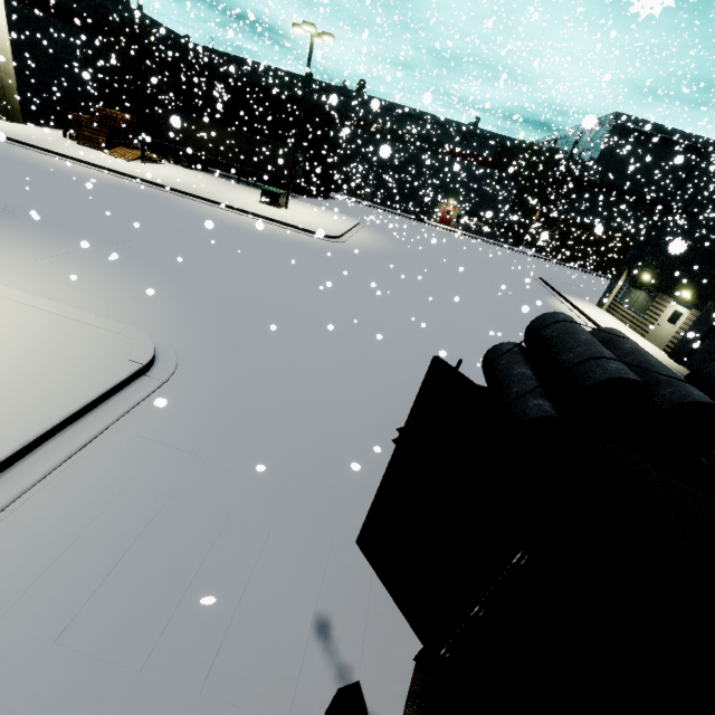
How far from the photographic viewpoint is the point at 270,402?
6.95 meters

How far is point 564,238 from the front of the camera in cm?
4469

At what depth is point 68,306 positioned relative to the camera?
785cm

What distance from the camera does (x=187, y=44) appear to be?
40.6 meters

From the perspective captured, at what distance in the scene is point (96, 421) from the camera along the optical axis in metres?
5.37

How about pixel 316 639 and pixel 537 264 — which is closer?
pixel 316 639

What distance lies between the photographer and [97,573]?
12.4ft

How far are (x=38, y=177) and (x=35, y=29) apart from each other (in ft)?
67.0

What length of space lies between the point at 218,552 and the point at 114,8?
46.7 meters

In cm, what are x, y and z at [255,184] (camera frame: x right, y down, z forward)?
(-942, -1590, 3294)

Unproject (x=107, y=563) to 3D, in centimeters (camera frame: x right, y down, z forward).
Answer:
(-271, 224, 388)

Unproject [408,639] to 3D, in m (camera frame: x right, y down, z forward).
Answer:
(0.57, 3.17, 4.01)

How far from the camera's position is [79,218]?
13188mm

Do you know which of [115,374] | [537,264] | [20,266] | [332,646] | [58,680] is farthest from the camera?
[537,264]

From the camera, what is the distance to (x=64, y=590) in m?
3.59

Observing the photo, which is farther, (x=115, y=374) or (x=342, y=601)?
(x=115, y=374)

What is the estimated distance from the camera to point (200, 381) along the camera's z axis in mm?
6949

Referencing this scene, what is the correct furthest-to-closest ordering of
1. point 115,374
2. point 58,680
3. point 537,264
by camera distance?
1. point 537,264
2. point 115,374
3. point 58,680

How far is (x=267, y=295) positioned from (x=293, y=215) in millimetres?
14524

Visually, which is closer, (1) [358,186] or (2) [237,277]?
(2) [237,277]

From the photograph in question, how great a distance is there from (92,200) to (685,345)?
2737 cm

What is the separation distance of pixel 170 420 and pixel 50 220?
37.1 ft

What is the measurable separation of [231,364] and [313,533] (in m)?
4.22
